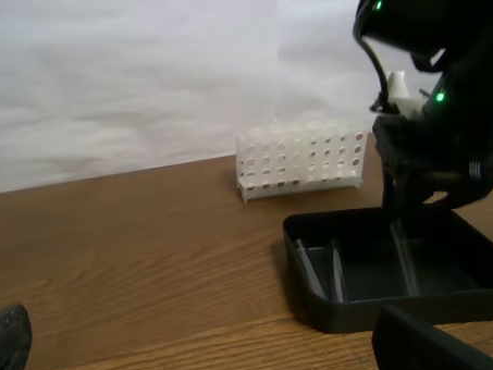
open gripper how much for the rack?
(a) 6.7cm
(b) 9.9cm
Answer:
b
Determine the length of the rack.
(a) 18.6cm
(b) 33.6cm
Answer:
a
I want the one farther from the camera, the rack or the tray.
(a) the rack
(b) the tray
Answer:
a
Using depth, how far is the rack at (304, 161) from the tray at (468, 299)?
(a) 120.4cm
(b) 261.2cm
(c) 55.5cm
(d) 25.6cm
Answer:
d
